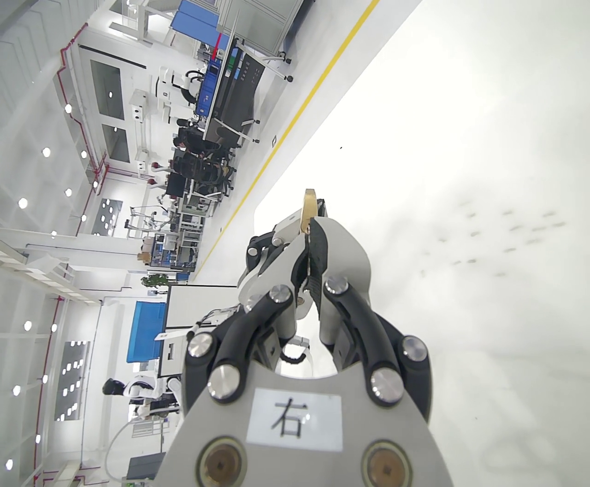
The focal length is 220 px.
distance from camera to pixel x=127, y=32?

about 388.2 cm

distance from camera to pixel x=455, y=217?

about 21.3 cm

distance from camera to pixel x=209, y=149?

about 443.8 cm

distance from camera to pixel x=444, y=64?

about 23.3 cm

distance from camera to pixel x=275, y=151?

about 260.8 cm

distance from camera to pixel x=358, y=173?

about 33.3 cm

